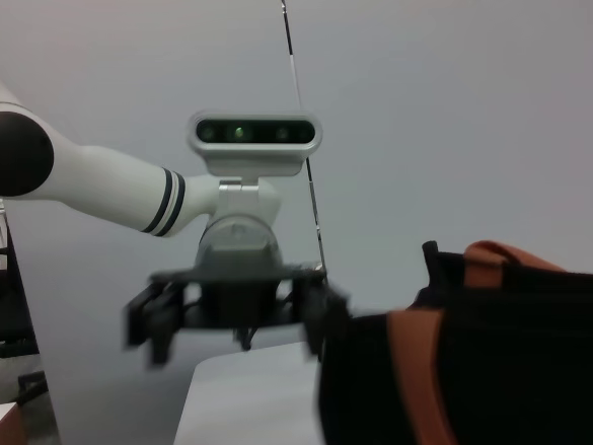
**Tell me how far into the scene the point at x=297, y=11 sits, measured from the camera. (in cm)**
76.2

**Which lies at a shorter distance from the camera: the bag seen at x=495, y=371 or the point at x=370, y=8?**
bag seen at x=495, y=371

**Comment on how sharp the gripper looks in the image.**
Blurry and out of focus

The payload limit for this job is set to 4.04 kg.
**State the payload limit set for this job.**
4.04 kg

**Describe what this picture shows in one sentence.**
A white robot arm with a camera mounted near its blurry dark gripper is seen beside a black bag with orange-brown straps, against a plain pale grey background.

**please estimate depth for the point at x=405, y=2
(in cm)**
76.7

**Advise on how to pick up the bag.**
Grip it by a strap and lift slowly, since the soft sides may sag.

